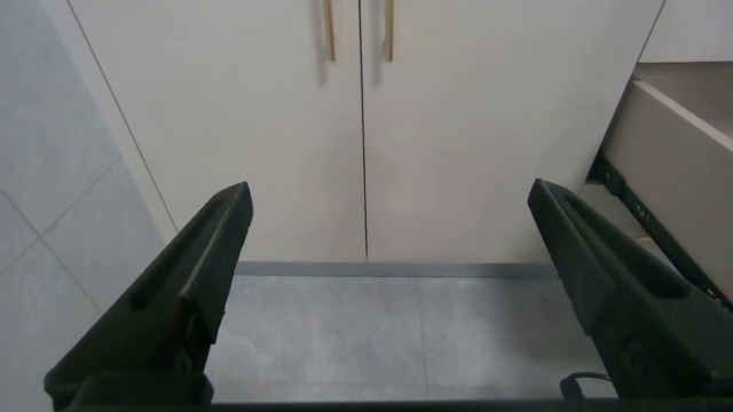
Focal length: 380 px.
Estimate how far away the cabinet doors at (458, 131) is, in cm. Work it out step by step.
Real span ≈ 40.5 cm
Opposite edges: (364, 131), (605, 131)
Apparent span = 605 - 364 = 241 px
Depth = focal length · real span / apparent span = 380 · 40.5 / 241 = 63.9 cm
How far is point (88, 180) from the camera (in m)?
0.605
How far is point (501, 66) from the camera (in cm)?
56.7
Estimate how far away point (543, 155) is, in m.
0.667
